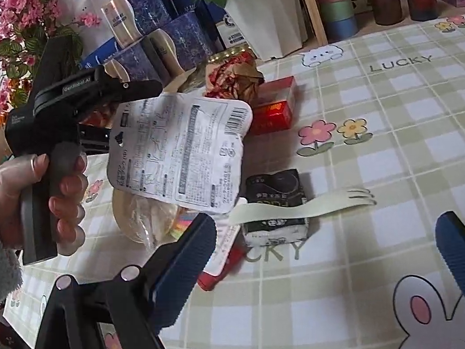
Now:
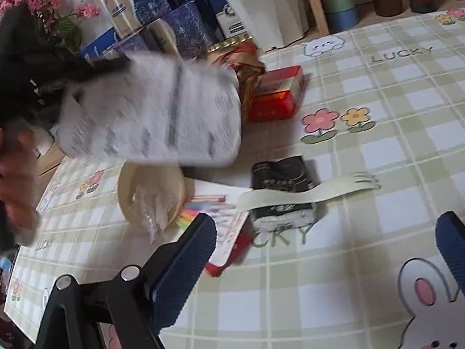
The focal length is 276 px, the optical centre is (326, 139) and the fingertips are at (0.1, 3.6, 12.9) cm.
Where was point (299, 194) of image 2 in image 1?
[292, 209]
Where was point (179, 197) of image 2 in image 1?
[174, 209]
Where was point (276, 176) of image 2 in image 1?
[269, 190]
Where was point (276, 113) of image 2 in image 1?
[273, 124]
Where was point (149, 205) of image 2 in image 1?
[145, 215]
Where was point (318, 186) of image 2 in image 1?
[311, 200]
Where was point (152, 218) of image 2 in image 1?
[148, 229]
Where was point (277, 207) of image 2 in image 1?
[269, 222]
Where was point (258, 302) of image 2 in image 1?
[250, 318]
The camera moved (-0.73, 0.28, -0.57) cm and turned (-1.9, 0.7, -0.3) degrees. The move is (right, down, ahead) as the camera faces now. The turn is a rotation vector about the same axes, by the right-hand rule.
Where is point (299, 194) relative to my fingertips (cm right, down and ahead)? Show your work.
Same point in image 1: (292, 209)
Lens distortion: small
Without the rotation = (292, 209) rotated by (1.9, -0.7, 0.3) degrees = (289, 199)
Parallax in x = 289 - 299 = -10 px
Pixels from centre = 289 - 326 = -37 px
Depth = (focal length × move right - pixels from centre × move ahead) / parallax = (276 × (-0.73) - (-37) × (-0.57)) / (-10) = (-201.48 - 21.09) / (-10) = -222.57 / (-10) = 22.3 cm
Right of the camera = (x - centre x) × depth / focal length = (299 - 326) × 22.3 / 276 = -2.2 cm
Down from the camera = (y - centre y) × depth / focal length = (194 - 139) × 22.3 / 276 = 4.4 cm
Offset = (right, down, depth) - fingertips = (-2.2, 4.4, 22.3) - (0.1, 3.6, 12.9) = (-2.3, 0.8, 9.4) cm
Between the fingers? no
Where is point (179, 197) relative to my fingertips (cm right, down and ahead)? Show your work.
Same point in image 1: (174, 209)
Lens distortion: too large to triangulate
Depth ≈ 23.0 cm
Right of the camera ≈ -14.0 cm
Down from the camera ≈ 5.4 cm
Offset = (right, down, depth) - fingertips = (-14.0, 5.4, 23.0) - (0.1, 3.6, 12.9) = (-14.1, 1.8, 10.1) cm
Between the fingers? no
